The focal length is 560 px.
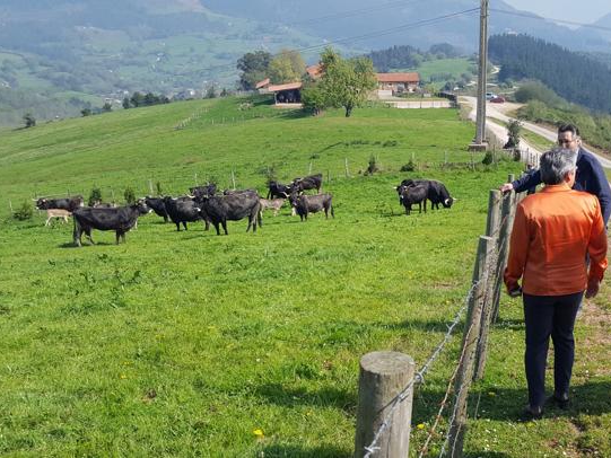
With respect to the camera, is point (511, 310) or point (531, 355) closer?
point (531, 355)

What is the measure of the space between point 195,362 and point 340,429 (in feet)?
9.53

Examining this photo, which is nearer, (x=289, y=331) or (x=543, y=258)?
(x=543, y=258)

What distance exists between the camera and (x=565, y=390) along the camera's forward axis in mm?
6756

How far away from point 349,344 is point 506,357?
2.34 m

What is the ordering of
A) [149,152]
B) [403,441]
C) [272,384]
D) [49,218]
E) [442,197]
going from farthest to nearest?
[149,152], [49,218], [442,197], [272,384], [403,441]

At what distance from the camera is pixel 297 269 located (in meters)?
14.2

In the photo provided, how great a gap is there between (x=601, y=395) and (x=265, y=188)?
3071 cm

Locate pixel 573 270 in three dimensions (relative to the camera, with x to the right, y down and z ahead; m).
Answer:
(2.89, 0.44, 6.14)

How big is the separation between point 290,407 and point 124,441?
6.57 feet

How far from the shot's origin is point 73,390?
25.7 feet

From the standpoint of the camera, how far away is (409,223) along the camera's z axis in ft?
69.5

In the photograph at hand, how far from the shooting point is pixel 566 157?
20.0ft

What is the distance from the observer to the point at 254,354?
8.72 meters

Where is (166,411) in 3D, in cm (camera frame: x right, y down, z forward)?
(-175, 230, 703)

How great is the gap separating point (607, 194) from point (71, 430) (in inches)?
296

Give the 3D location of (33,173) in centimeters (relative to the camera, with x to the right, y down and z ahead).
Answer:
(-3034, -623, 6185)

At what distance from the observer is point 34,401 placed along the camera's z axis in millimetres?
7496

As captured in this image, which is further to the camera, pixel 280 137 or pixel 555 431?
pixel 280 137

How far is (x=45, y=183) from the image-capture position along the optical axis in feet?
174

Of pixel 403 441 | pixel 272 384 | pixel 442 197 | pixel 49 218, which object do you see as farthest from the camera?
pixel 49 218

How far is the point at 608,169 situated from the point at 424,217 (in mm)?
30571

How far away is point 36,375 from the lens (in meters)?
8.51
